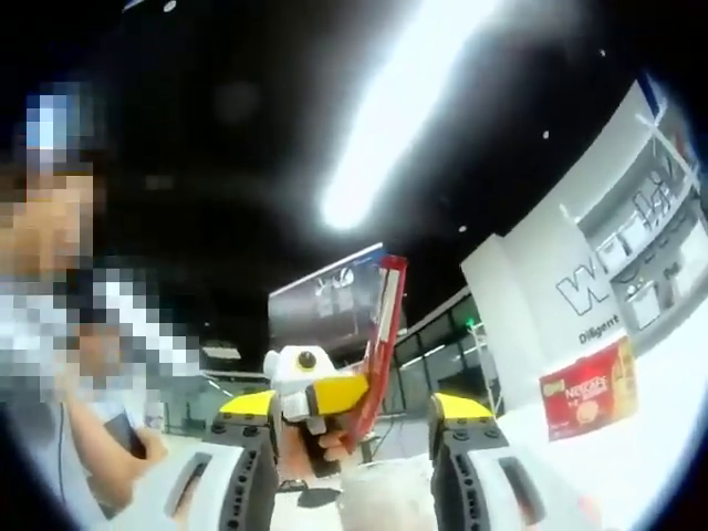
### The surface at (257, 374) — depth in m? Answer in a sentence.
Its depth is about 5.25 m.

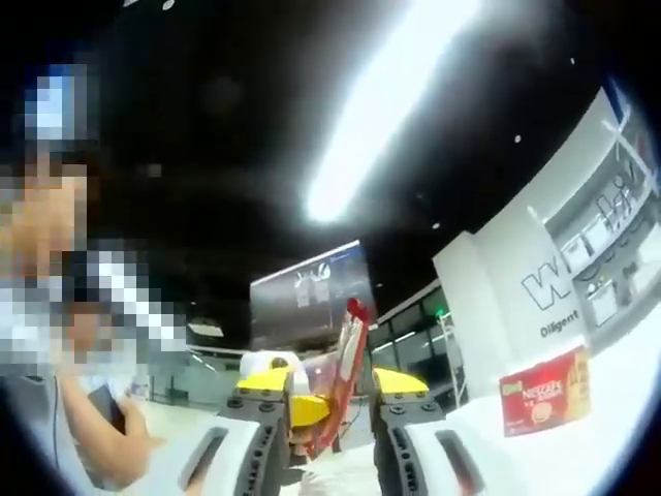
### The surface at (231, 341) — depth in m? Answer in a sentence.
Its depth is about 5.01 m.

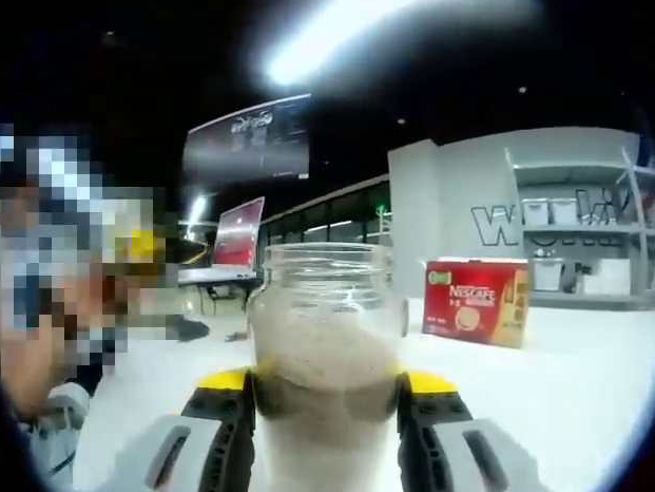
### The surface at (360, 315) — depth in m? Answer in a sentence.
Its depth is about 0.07 m.

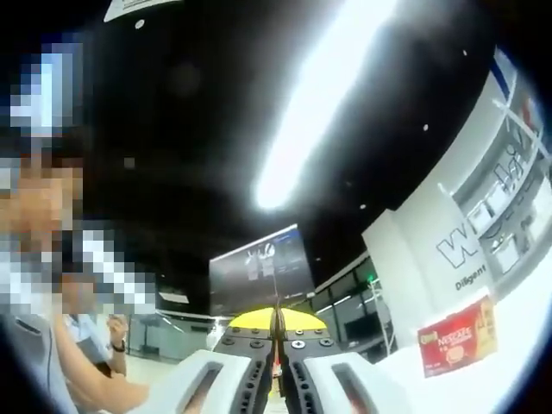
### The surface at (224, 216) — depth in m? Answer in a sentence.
Its depth is about 2.47 m.

